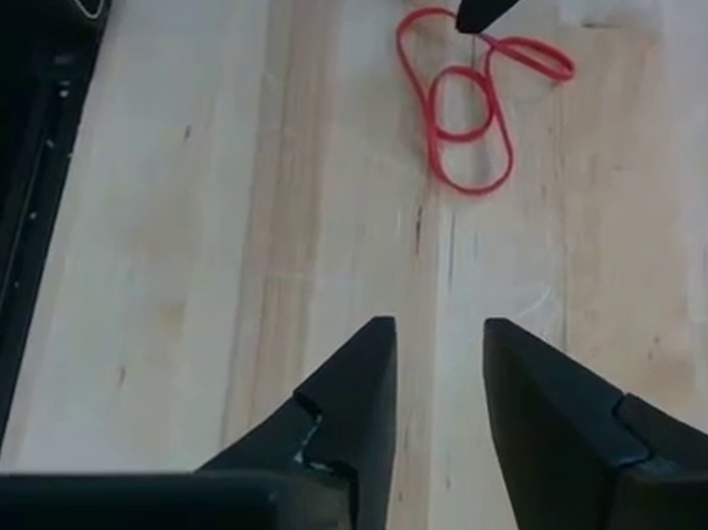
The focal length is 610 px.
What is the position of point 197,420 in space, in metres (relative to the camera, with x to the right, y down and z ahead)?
(-0.052, 0.052, 0.208)

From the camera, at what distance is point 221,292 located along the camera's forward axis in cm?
21.9

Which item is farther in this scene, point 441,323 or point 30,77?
point 30,77

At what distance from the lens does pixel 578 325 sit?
8.22 inches

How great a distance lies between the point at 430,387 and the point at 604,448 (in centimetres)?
14.5

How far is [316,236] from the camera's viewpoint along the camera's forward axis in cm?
22.3

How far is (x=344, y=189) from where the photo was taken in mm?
227

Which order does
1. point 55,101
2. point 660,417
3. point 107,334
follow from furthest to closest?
point 55,101, point 107,334, point 660,417

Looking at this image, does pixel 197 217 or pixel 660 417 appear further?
pixel 197 217

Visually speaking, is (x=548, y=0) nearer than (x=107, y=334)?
No

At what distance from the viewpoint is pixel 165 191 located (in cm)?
23.1

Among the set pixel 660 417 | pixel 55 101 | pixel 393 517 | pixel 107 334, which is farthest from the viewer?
pixel 55 101

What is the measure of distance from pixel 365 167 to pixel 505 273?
6.5 centimetres

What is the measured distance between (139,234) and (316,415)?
0.578 feet

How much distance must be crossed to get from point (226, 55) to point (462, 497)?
0.188m

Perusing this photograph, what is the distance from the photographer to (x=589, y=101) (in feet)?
0.761

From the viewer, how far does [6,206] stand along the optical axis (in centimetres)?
23.2

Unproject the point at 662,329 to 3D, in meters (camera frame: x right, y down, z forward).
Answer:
(0.108, 0.023, 0.207)

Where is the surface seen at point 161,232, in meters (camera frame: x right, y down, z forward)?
(-0.070, -0.012, 0.227)

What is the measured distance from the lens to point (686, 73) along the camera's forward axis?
23.3cm

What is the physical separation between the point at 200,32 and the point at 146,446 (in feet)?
0.526

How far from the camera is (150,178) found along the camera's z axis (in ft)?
0.764

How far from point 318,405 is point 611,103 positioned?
20.8cm
